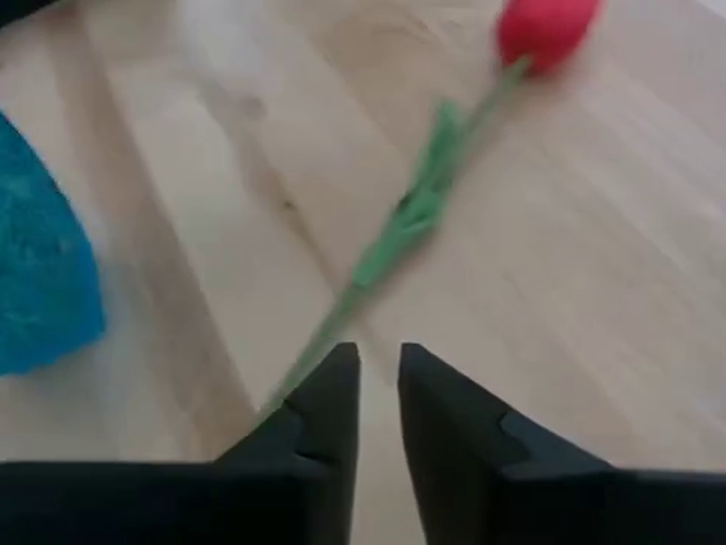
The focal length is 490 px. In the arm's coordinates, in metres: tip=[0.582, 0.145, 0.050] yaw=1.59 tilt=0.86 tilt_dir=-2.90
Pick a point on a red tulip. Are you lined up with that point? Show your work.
Red tulip: pixel (545, 31)
Where the gripper would land if lowered vertically: (406, 403)
Error right in the image ≈ 0.062 m
Error up in the image ≈ 0.131 m
Image right, in the arm's axes = (cos(yaw), sin(yaw)) = (cos(1.59), sin(1.59)) = (-0.019, 1.000)
Image up, in the arm's axes = (-sin(yaw), cos(yaw)) = (-1.000, -0.019)
Move = error right × image right + error up × image up = 0.062 × (-0.019, 1.000) + 0.131 × (-1.000, -0.019) = (-0.132, 0.060) m
Goal = tip + move = (0.582, 0.145) + (-0.132, 0.060) = (0.450, 0.205) m
Distance to move = √((-0.132)² + 0.060²) = 0.145 m
Lined up (within 0.02 m)? 0.145 ≥ 0.02, so no
